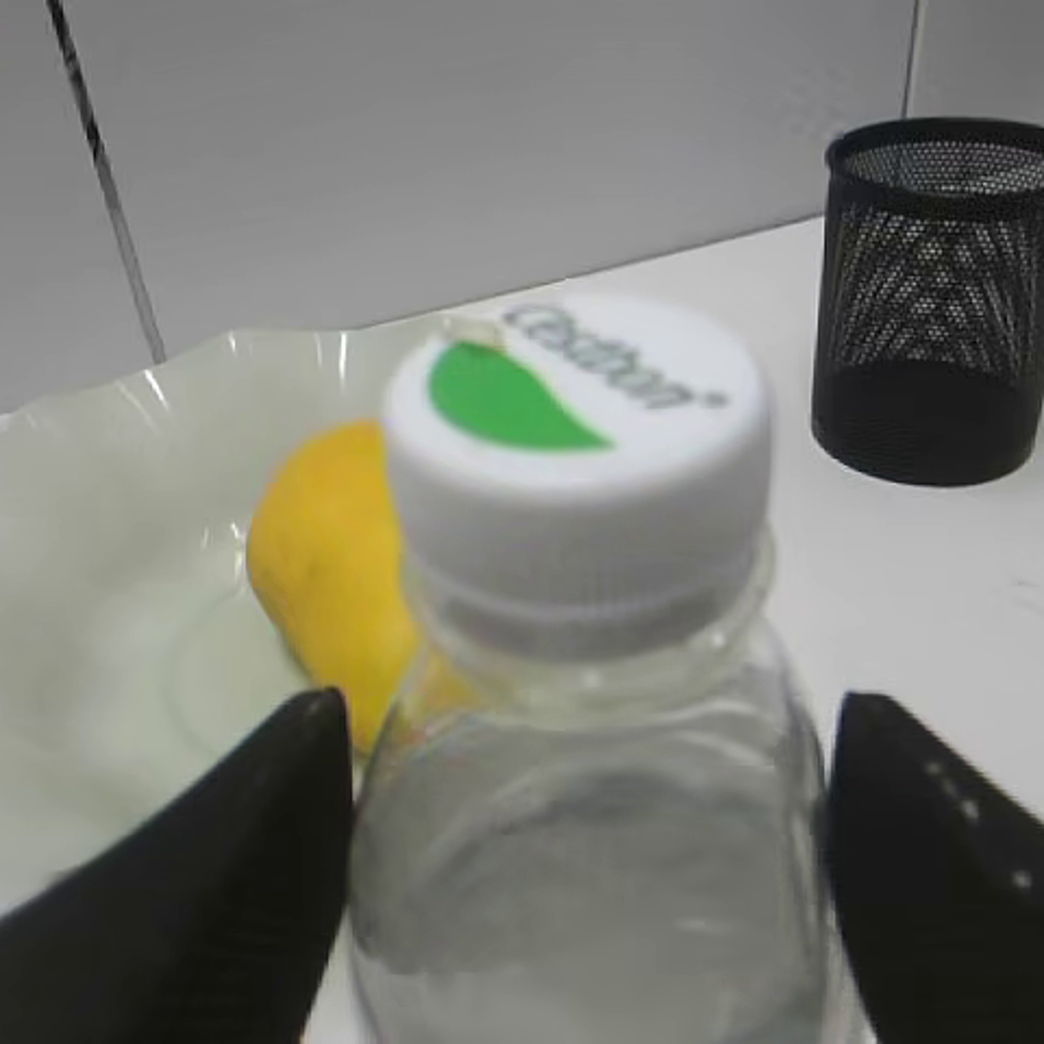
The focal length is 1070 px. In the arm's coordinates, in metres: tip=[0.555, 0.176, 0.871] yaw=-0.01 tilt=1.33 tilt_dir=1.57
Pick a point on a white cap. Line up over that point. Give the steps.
White cap: at (577, 436)
Going straight down, the gripper lands at: (589, 799)
Offset right in the picture ≈ 0.000 m
Offset up in the picture ≈ -0.012 m (measured in the arm's xy plane; from this camera angle, the point appears above the landing spot)
Picture right, in the arm's axes = (cos(yaw), sin(yaw)) = (cos(-0.01), sin(-0.01)) = (1.000, -0.010)
Picture up, in the arm's axes = (-sin(yaw), cos(yaw)) = (0.010, 1.000)
Move = offset right × picture right + offset up × picture up = 0.000 × (1.000, -0.010) + (-0.012) × (0.010, 1.000) = (0.000, -0.012) m
New position = tip + move = (0.555, 0.176) + (0.000, -0.012) = (0.555, 0.164) m
Length of the move = √(0.000² + (-0.012)²) = 0.012 m
Already lined up (within 0.02 m)? 0.012 < 0.02, so yes
